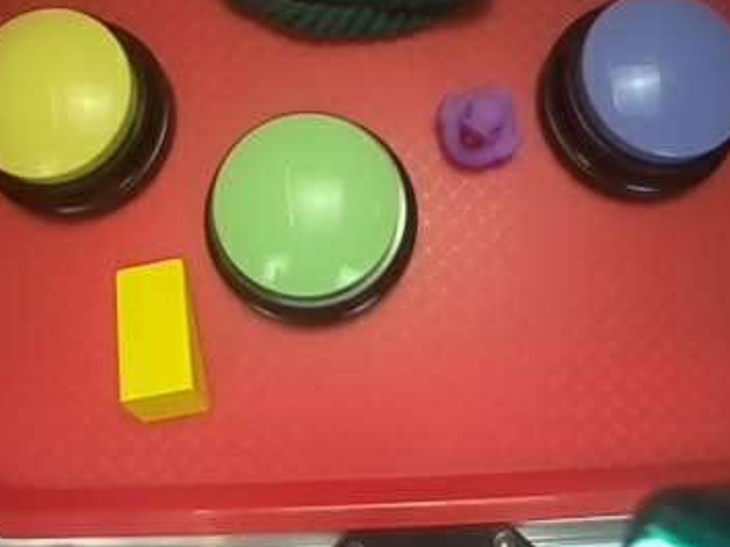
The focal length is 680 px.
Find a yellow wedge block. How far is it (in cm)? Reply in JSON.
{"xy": [161, 338], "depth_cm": 26.6}
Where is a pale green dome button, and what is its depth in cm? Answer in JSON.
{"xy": [313, 212], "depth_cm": 25.7}
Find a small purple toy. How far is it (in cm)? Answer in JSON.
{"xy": [478, 126], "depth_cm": 26.5}
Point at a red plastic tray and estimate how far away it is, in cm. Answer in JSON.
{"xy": [373, 463], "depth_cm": 27.9}
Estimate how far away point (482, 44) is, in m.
0.292
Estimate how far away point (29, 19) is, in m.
0.260
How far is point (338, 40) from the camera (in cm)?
29.0
